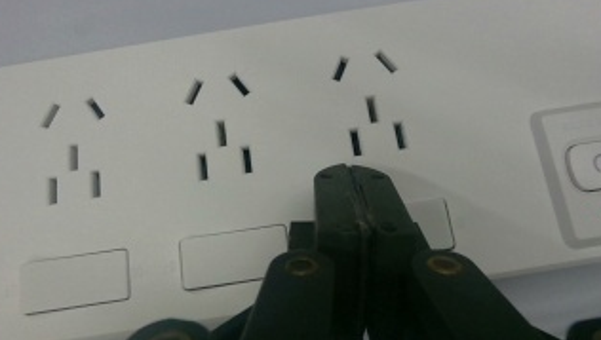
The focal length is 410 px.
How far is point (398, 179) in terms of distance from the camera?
0.371 ft

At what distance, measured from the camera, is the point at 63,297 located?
0.111 metres

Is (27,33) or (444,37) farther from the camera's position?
(27,33)

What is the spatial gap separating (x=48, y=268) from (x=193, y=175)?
0.151 feet

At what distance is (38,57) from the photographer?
15.9 centimetres

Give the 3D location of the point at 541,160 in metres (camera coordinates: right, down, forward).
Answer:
(0.066, -0.003, 0.111)

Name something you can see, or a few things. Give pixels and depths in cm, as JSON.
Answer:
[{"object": "white power strip", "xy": [272, 139], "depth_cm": 11.8}]

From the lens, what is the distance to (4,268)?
0.115 metres

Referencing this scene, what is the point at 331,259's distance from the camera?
75 millimetres

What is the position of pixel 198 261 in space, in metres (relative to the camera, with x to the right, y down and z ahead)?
(-0.027, 0.024, 0.111)

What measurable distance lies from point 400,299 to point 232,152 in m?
0.064

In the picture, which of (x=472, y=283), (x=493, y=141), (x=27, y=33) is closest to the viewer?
(x=472, y=283)

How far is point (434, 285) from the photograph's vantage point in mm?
66

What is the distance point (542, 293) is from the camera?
12.6 cm

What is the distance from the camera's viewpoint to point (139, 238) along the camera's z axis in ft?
0.373

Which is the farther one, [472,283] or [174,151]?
[174,151]

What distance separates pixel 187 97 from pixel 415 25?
0.236 feet
